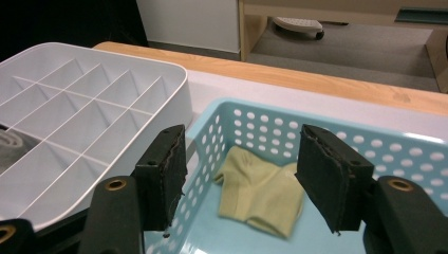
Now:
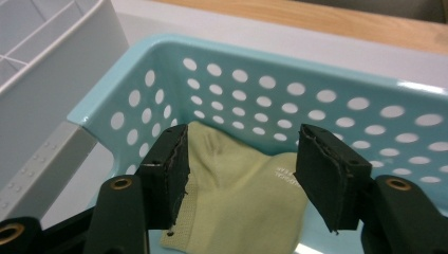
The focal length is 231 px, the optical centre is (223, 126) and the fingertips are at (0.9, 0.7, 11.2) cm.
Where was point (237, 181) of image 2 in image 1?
[261, 181]
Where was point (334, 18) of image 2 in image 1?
[323, 82]
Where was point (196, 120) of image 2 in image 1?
[235, 145]
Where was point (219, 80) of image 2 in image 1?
[252, 121]
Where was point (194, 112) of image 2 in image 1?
[235, 140]
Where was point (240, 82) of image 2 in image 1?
[264, 121]
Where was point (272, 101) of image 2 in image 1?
[281, 131]
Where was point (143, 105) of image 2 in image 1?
[213, 133]
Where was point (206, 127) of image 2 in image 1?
[242, 149]
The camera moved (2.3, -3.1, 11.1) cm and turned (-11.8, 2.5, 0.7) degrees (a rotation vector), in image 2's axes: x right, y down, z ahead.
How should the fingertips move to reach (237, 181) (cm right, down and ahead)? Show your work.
In image 1: (261, 181)
Lens distortion: small
With the camera's turn undone = (261, 181) rotated by (11.8, -2.5, -0.7) degrees = (250, 132)
Parallax in y = 132 - 181 = -49 px
Pixels from centre = 132 - 126 = 6 px
Depth = (focal length * move down - pixels from centre * move ahead) / parallax = (231 * (-3.1) - 6 * 11.1) / (-49) = (-716.1 - 66.6) / (-49) = -782.7 / (-49) = 16.0 cm
Right of the camera = (x - centre x) * depth / focal length = (237 - 223) * 16.0 / 231 = 1.0 cm
Down from the camera = (y - centre y) * depth / focal length = (181 - 126) * 16.0 / 231 = 3.8 cm
From the fingertips = (right, down, depth) - fingertips = (1.0, 3.8, 16.0) - (0.9, 0.7, 11.2) = (0.1, 3.1, 4.8) cm
Between the fingers? no
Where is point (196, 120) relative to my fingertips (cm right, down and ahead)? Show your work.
In image 1: (235, 145)
Lens distortion: small
With the camera's turn undone = (235, 145) rotated by (11.8, -2.5, -0.7) degrees = (225, 97)
Parallax in x = 225 - 196 = 29 px
Pixels from centre = 225 - 223 = 2 px
Depth = (focal length * move right - pixels from centre * move ahead) / parallax = (231 * 2.3 - 2 * 11.1) / 29 = (531.3 - 22.2) / 29 = 509.1 / 29 = 17.6 cm
Right of the camera = (x - centre x) * depth / focal length = (196 - 223) * 17.6 / 231 = -2.1 cm
Down from the camera = (y - centre y) * depth / focal length = (120 - 126) * 17.6 / 231 = -0.5 cm
From the fingertips = (right, down, depth) - fingertips = (-2.1, -0.5, 17.6) - (0.9, 0.7, 11.2) = (-3.0, -1.2, 6.4) cm
Between the fingers? no
